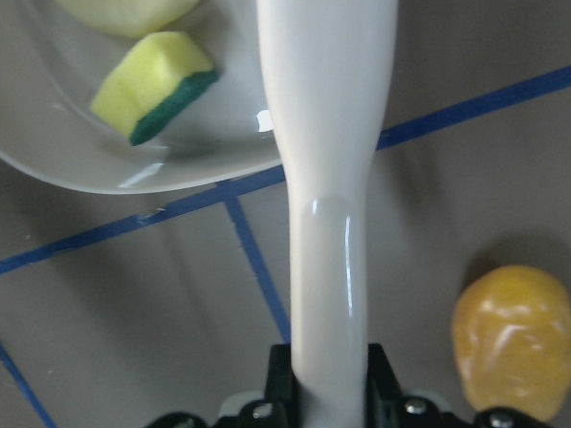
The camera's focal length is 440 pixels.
Estimate how far point x=522, y=395 lies from point x=340, y=4 in the physical scene.
Answer:
about 20.7cm
Estimate how far point x=162, y=297 lies from point x=325, y=407 in the physical scene.
Answer:
about 20.2cm
Estimate how far point x=381, y=30 lies from point x=93, y=330 in the physical scene.
Answer:
about 30.1cm
Farther one, point x=93, y=330 or point x=522, y=395?
Answer:
point x=93, y=330
how much further back is point x=20, y=401 compared to point x=340, y=4
Answer:
about 25.6cm
Is point x=381, y=30 located more distant from the camera compared to point x=162, y=297? (yes/no)
Answer:
no
